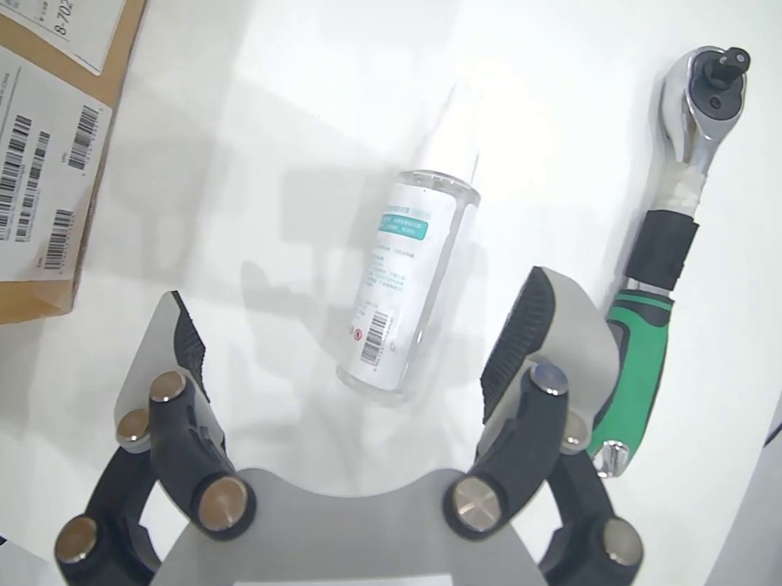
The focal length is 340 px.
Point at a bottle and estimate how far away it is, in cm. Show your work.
Pixel: (434, 198)
Opposite edges: (378, 228), (451, 253)
Size in pixels = √((451 − 378)² + (253 − 228)²) = 77 px
Physical size ≈ 3.3 cm
Distance from the camera = focal length × physical size ÷ size in pixels = 340 × 3.3 ÷ 77 = 14.6 cm
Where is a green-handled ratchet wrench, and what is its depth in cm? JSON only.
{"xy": [703, 93], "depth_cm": 14.3}
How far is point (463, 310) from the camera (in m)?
0.176
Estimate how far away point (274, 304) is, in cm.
18.5
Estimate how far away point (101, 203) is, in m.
0.195
